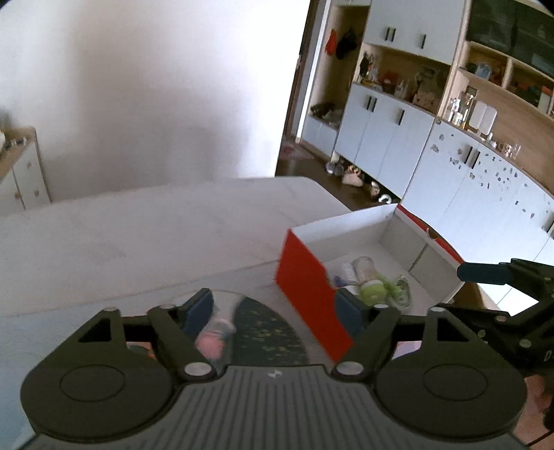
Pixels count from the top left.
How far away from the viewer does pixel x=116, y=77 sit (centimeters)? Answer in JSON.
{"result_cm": 76.4}
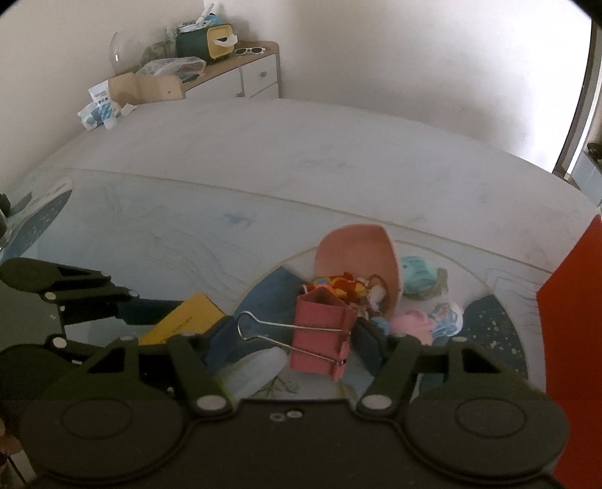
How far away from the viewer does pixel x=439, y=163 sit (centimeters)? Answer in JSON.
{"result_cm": 33.7}
